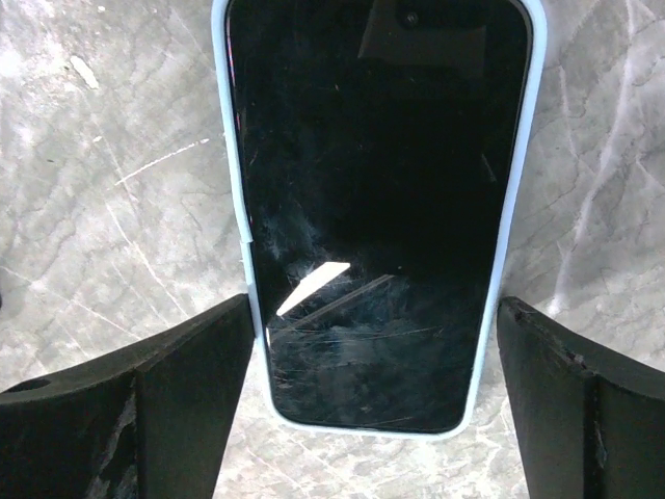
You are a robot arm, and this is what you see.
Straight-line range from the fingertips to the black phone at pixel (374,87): 7.0cm.
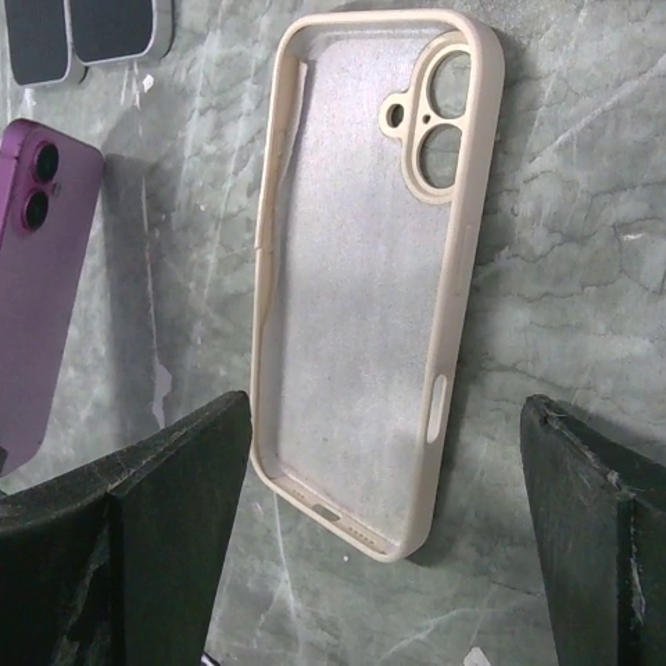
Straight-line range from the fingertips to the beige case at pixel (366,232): 5.4cm.
